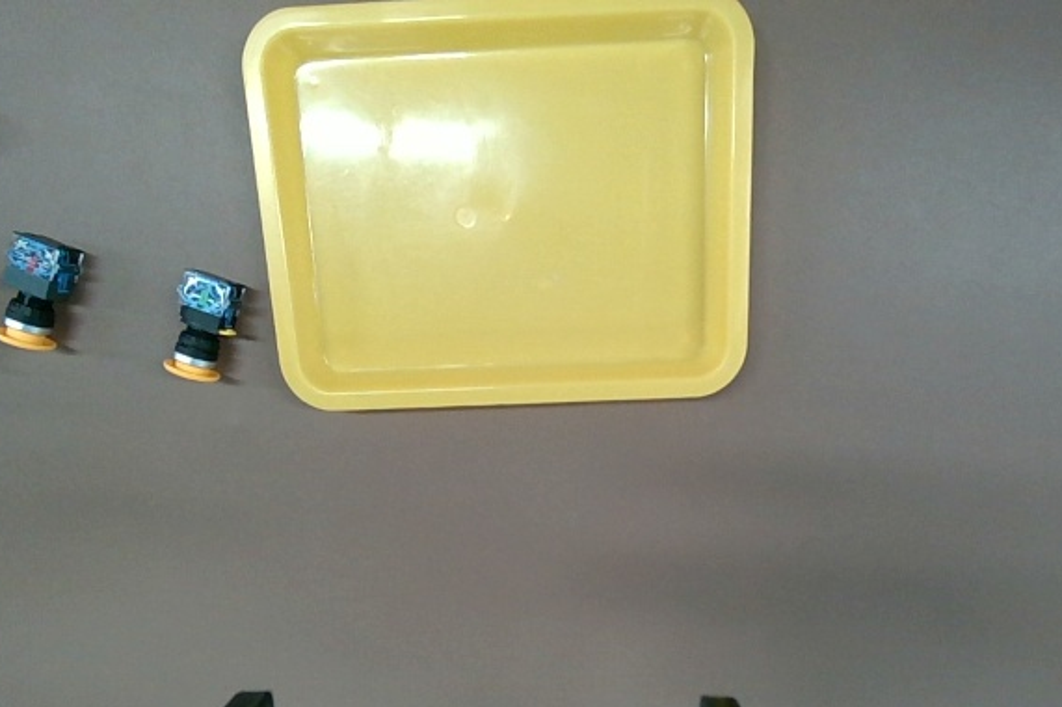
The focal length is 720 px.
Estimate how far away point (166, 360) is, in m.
0.550
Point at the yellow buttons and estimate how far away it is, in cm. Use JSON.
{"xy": [38, 287], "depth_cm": 51.1}
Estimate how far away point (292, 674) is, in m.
0.612
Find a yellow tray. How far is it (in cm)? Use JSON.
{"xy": [501, 382], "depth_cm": 52.2}
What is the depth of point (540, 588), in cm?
58.5
